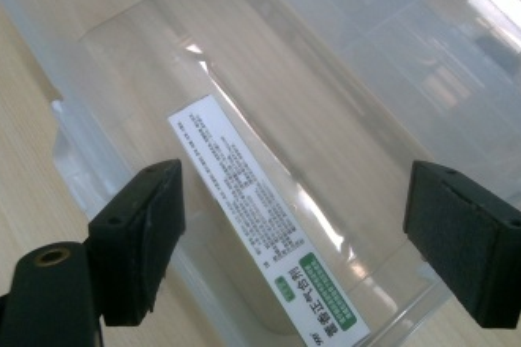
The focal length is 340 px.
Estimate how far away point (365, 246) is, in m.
0.255
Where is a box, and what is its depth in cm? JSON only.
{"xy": [269, 223], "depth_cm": 16.3}
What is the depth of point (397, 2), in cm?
31.9
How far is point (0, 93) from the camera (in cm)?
28.7
